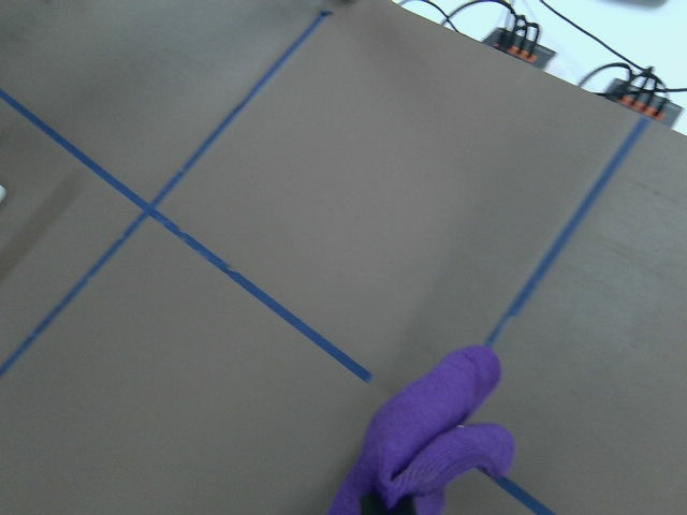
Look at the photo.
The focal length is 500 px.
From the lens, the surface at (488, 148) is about 21.5 inches away.
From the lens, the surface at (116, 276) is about 21.9 inches away.
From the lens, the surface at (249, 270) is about 21.0 inches away.
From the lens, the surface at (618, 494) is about 16.1 inches away.
